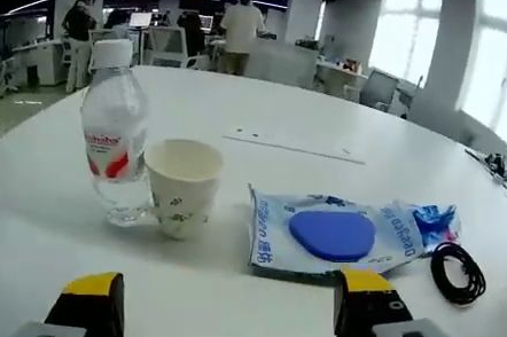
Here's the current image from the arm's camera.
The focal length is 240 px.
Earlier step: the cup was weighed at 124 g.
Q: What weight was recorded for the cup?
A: The cup's recorded weight was 124 g.
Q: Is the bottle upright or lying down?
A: The bottle is standing upright.
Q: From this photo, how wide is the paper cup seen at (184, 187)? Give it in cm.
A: 5.9
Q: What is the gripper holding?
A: Nothing
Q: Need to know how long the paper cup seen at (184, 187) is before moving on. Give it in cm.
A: 8.9
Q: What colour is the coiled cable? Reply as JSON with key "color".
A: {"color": "black"}
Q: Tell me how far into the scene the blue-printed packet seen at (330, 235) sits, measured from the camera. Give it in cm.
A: 24.1
